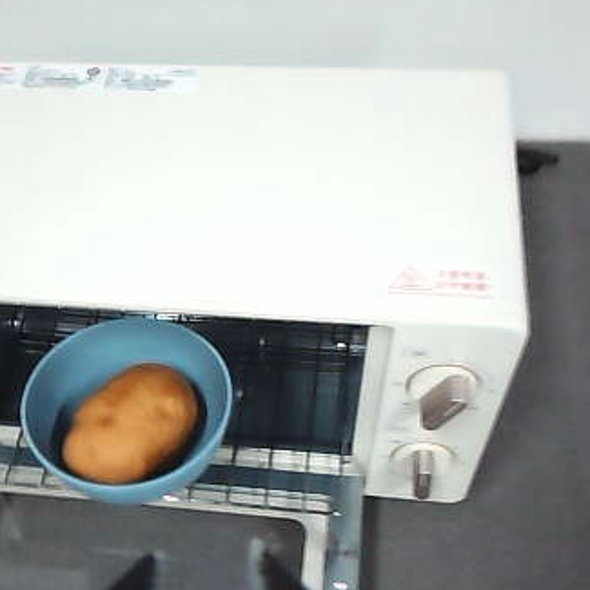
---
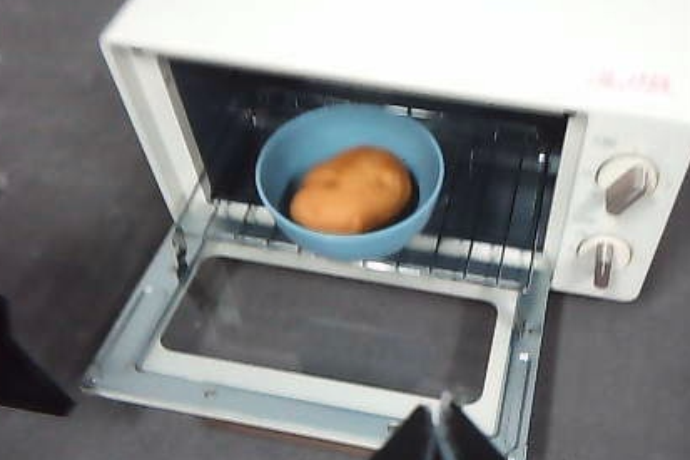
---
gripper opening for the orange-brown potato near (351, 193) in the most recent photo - 8 cm
